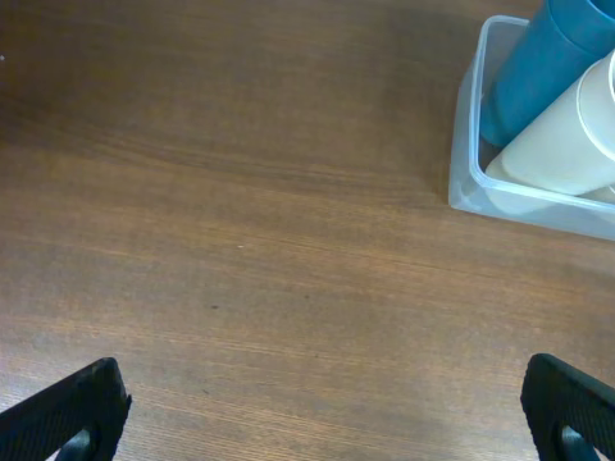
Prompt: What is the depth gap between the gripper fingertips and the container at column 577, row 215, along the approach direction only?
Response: approx. 28.9 centimeters

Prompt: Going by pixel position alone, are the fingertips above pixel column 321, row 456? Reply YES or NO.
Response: YES

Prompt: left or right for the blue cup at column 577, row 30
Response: right

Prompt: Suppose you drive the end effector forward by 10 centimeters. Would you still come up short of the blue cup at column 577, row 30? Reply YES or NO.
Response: YES

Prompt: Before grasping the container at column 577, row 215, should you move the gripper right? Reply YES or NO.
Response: YES

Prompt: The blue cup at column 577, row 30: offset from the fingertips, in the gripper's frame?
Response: right 18.1 centimeters, up 7.2 centimeters, forward 26.4 centimeters

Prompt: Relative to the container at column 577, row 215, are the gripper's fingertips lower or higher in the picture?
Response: lower

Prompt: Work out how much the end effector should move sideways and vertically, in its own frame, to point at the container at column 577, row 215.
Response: right 23.6 centimeters, down 8.8 centimeters

